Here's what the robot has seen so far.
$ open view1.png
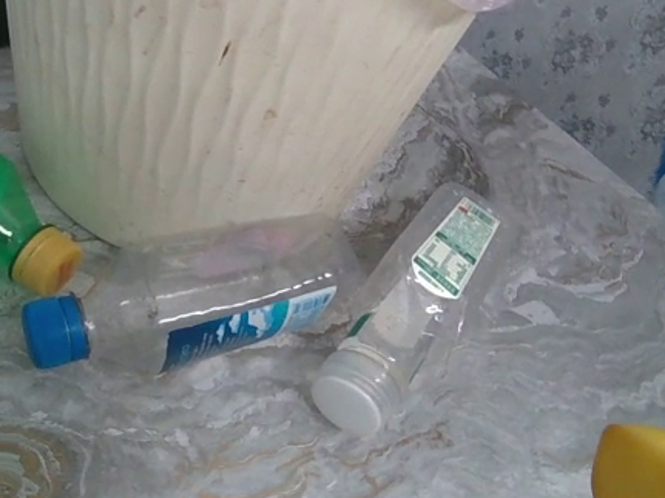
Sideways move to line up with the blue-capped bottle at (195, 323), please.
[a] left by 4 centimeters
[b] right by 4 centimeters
a
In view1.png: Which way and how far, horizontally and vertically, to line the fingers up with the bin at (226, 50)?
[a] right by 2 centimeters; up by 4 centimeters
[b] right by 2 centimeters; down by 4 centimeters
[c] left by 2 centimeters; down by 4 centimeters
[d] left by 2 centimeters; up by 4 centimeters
d
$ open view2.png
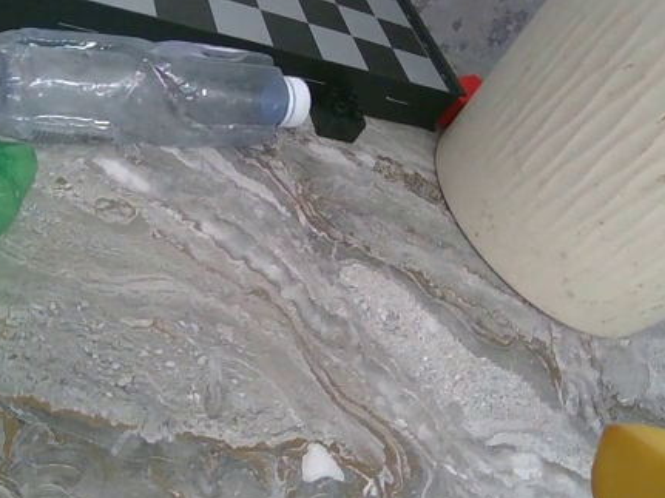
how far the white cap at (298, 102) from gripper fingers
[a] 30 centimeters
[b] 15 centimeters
a
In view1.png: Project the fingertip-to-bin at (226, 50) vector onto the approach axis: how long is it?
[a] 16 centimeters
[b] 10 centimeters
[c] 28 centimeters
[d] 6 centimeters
a
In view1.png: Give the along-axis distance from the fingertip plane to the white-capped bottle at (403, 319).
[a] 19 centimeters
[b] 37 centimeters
a
